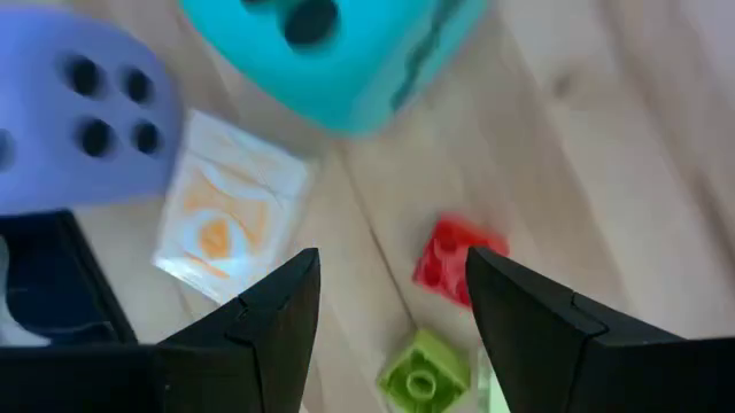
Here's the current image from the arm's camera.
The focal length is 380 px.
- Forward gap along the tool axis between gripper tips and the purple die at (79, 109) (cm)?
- The purple die at (79, 109) is 5.9 cm ahead.
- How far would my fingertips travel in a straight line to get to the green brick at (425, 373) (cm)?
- Around 8.3 cm, I'd say.
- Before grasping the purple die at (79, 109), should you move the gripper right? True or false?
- False
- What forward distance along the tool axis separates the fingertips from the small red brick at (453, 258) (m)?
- Still 0.043 m.
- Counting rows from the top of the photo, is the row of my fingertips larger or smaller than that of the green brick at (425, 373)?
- The row number is smaller for the fingertips.
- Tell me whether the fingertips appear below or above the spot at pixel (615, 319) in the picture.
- In the picture, the fingertips are above the spot at pixel (615, 319).
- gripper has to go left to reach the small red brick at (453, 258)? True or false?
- False
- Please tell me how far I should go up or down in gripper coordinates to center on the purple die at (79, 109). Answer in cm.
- Move the gripper 3.9 cm up.
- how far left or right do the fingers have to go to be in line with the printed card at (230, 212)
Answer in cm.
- Estimate: 7.8 cm left.
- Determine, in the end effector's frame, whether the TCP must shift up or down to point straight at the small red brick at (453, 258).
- Move the gripper down.
